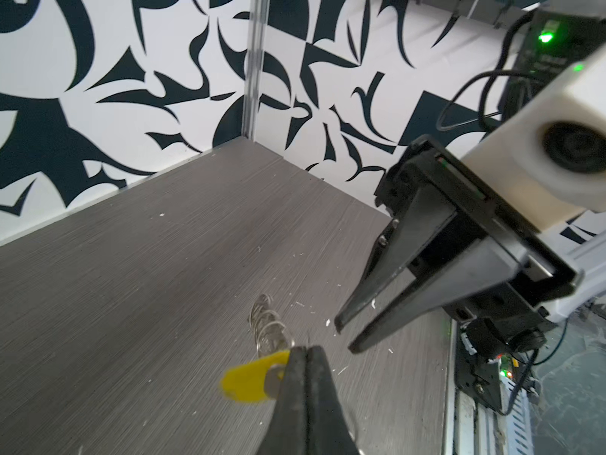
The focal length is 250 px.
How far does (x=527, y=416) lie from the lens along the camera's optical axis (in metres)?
0.42

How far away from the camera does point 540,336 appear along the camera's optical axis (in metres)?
0.38

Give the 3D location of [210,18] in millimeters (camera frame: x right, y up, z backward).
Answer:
(-217, 454, -573)

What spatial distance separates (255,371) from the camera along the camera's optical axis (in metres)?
0.12

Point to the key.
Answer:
[251, 379]

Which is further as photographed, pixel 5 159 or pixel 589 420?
pixel 589 420

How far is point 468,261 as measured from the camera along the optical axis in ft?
0.38

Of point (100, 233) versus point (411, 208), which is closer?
point (411, 208)

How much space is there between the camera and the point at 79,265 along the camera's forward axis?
41.6cm

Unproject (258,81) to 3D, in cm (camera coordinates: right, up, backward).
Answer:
(-14.0, 42.7, -77.8)

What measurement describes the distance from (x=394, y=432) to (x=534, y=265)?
345 mm

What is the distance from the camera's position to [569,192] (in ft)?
0.26

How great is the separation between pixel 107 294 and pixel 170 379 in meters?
0.17

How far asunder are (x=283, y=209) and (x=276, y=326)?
0.51 meters

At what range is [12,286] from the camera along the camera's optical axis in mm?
374

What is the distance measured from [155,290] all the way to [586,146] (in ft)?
1.60

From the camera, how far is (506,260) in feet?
0.37

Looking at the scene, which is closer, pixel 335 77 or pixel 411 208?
pixel 411 208
